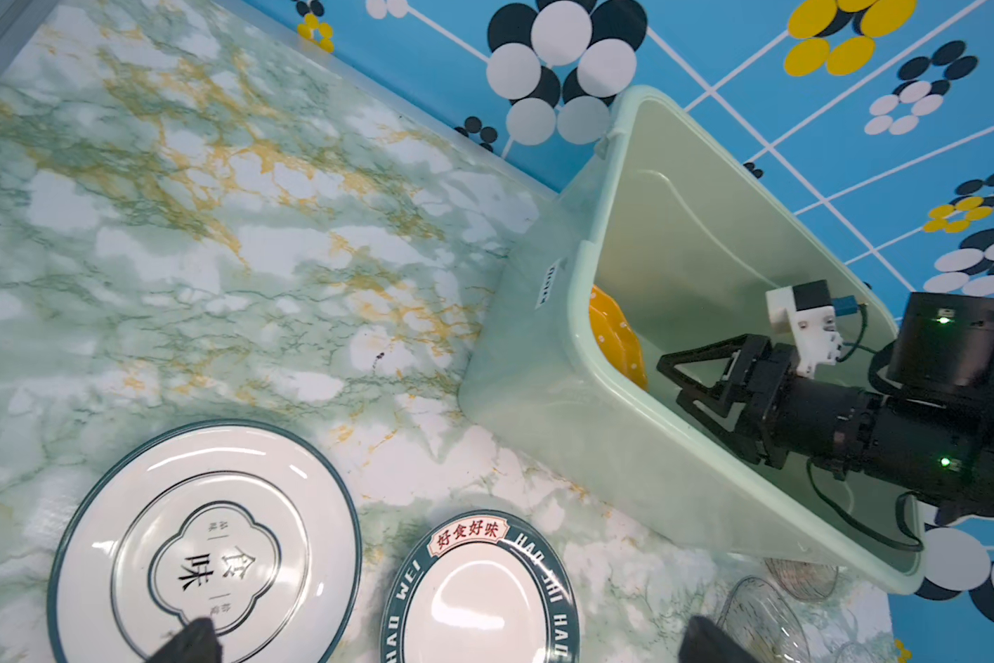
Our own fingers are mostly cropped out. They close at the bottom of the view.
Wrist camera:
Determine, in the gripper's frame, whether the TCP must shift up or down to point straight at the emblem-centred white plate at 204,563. Down.
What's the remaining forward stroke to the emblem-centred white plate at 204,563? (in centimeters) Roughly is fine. 17 centimeters.
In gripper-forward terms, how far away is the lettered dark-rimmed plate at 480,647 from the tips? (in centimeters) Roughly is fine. 19 centimeters.
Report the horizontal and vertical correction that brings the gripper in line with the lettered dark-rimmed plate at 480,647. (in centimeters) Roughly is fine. 3 centimeters right; 27 centimeters down.
